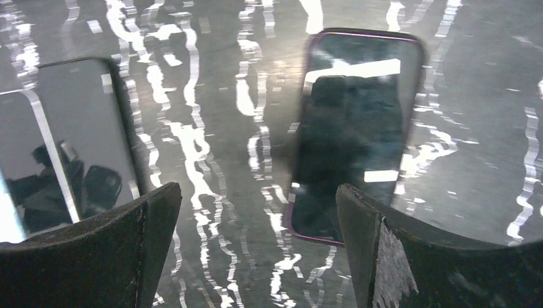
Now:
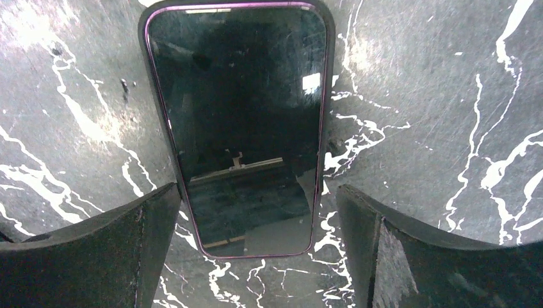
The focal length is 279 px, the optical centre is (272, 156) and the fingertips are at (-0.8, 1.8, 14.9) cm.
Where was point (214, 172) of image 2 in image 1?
[321, 152]
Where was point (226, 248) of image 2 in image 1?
[306, 226]
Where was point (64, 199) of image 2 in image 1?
[200, 158]
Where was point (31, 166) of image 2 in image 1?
[194, 126]
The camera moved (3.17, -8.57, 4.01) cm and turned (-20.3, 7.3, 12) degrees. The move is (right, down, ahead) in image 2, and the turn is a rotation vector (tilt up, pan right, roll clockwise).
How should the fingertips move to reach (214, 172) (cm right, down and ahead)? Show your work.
Match in image 1: (321, 152)
Lens distortion: small
Without the rotation = (321, 152) rotated by (20.3, -7.3, -12) degrees = (274, 42)
Disparity in y = 42 - 172 = -130 px
Pixels from centre = 42 - 156 = -114 px
Depth = (focal length · move down - pixels from centre · move ahead) / disparity = (279 · (-8.57) - (-114) · 4.01) / (-130) = (-2391.03 - (-457.14)) / (-130) = -1933.89 / (-130) = 14.9 cm
Right of the camera = (x - centre x) · depth / focal length = (214 - 272) · 14.9 / 279 = -3.1 cm
Down from the camera = (y - centre y) · depth / focal length = (172 - 156) · 14.9 / 279 = 0.9 cm
Offset = (right, down, depth) - fingertips = (-3.1, 0.9, 14.9) - (-0.8, 1.8, 14.9) = (-2.3, -0.9, 0.0) cm
Between the fingers? maybe
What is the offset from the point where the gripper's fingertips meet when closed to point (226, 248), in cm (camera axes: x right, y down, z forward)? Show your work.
Match in image 1: (306, 226)
Lens distortion: small
Without the rotation = (306, 226) rotated by (20.3, -7.3, -12) degrees = (273, 121)
Disparity in y = 121 - 248 = -127 px
Pixels from centre = 121 - 156 = -35 px
Depth = (focal length · move down - pixels from centre · move ahead) / disparity = (279 · (-8.57) - (-35) · 4.01) / (-127) = (-2391.03 - (-140.35)) / (-127) = -2250.68 / (-127) = 17.7 cm
Right of the camera = (x - centre x) · depth / focal length = (226 - 272) · 17.7 / 279 = -2.9 cm
Down from the camera = (y - centre y) · depth / focal length = (248 - 156) · 17.7 / 279 = 5.8 cm
Offset = (right, down, depth) - fingertips = (-2.9, 5.8, 17.7) - (-0.8, 1.8, 14.9) = (-2.1, 4.0, 2.8) cm
Between the fingers? no
